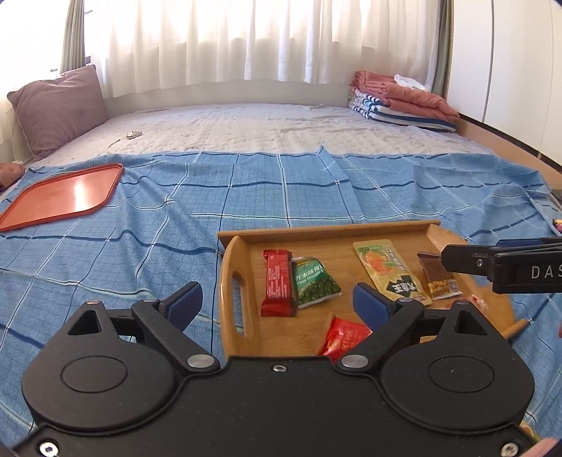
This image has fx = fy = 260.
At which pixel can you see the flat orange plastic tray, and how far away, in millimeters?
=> x=67, y=192, 476 mm
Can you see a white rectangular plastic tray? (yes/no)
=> No
